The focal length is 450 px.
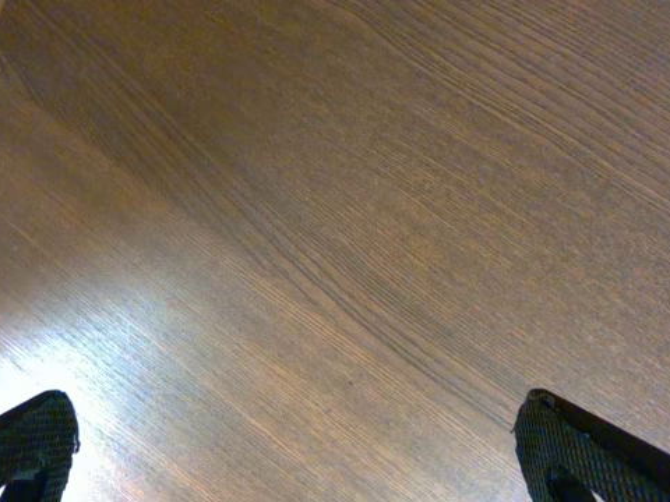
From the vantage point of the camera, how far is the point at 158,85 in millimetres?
331

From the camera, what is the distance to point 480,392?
306 millimetres

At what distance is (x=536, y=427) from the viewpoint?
91 mm

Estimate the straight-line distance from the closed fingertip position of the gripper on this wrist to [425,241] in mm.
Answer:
225

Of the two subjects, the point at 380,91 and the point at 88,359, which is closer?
the point at 380,91

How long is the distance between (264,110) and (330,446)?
245mm

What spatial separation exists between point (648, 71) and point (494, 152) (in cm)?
9.5

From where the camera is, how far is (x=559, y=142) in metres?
0.29

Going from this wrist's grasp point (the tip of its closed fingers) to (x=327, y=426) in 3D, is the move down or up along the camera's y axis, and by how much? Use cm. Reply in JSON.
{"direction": "down", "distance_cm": 9.2}

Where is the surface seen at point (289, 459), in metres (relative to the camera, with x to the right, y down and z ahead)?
(-0.034, 0.154, 0.331)

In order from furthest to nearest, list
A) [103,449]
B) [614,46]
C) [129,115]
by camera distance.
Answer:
[103,449] → [129,115] → [614,46]

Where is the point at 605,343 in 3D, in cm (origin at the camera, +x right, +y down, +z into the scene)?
(16.7, 5.8, 29.1)

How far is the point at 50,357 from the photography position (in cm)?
36.2

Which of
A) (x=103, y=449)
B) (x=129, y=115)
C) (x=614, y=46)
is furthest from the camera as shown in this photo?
(x=103, y=449)

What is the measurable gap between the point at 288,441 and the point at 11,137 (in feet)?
1.09

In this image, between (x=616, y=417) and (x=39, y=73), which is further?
(x=39, y=73)

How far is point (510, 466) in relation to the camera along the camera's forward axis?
1.001 ft

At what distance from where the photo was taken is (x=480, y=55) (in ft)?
0.96

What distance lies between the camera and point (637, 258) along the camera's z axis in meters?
0.28

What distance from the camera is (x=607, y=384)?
11.51 inches

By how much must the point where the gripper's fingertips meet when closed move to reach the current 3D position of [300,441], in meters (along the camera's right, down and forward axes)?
(-0.017, 0.105, 0.234)

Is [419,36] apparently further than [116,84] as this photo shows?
No

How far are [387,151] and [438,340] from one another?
0.13 metres

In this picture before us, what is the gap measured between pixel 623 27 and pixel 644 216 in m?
0.11

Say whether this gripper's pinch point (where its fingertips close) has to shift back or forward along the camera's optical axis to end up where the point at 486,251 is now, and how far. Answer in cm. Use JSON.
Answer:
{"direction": "forward", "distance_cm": 20.4}

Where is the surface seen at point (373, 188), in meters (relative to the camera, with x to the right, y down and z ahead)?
(0.025, -0.042, 0.309)

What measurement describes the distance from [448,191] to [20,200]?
1.120 feet
